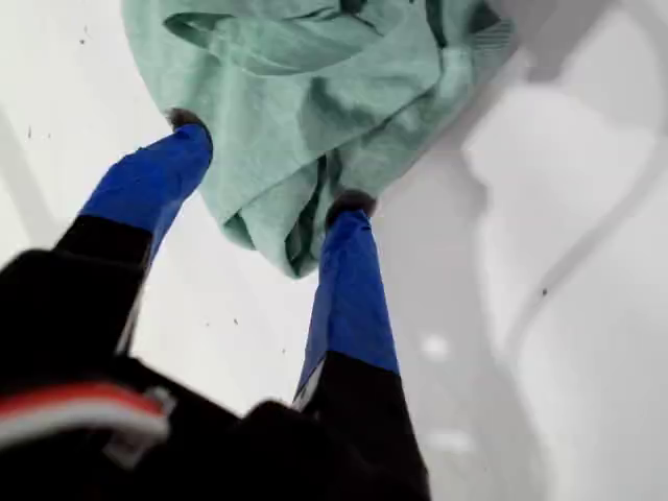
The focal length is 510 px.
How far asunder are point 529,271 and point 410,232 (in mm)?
58

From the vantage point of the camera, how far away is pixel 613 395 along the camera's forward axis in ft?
0.760

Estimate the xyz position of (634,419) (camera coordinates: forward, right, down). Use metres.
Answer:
(0.230, 0.135, 0.075)

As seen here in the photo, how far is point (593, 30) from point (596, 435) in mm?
178

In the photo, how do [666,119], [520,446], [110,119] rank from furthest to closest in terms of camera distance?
1. [110,119]
2. [520,446]
3. [666,119]

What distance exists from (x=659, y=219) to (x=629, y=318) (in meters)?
0.044

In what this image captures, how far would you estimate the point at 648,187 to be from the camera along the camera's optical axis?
202 millimetres

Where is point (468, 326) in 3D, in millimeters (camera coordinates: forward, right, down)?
(255, 68, 38)

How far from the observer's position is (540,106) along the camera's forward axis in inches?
8.36

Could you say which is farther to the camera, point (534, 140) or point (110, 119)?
point (110, 119)

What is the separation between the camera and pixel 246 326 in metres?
0.351

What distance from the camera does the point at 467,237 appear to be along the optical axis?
24.2cm

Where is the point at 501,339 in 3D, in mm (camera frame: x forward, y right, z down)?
(249, 83, 43)

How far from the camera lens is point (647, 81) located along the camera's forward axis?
19.3 cm

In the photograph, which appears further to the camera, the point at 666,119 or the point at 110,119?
the point at 110,119

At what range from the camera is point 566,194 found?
0.710ft

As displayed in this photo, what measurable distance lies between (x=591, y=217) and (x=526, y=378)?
0.084m

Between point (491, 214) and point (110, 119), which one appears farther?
point (110, 119)

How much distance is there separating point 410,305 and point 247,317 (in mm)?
130

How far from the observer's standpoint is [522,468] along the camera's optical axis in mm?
264

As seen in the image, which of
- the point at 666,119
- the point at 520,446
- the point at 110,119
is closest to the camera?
the point at 666,119

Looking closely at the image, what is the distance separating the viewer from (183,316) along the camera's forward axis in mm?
375

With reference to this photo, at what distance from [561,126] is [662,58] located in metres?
0.040
